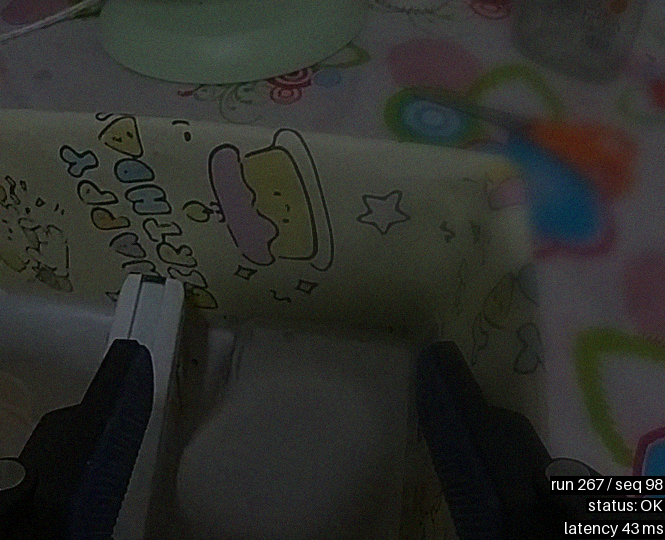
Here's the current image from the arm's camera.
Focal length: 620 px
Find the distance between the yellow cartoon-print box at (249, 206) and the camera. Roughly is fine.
0.17 m
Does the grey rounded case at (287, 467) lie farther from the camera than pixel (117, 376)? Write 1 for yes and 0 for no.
1
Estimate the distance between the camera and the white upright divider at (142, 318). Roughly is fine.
0.17 m
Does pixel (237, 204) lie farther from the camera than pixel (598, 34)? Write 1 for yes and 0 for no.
0
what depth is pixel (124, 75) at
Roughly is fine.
0.33 m
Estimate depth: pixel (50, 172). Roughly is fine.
0.17 m
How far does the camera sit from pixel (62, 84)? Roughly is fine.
0.33 m
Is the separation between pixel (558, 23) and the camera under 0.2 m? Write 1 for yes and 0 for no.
0
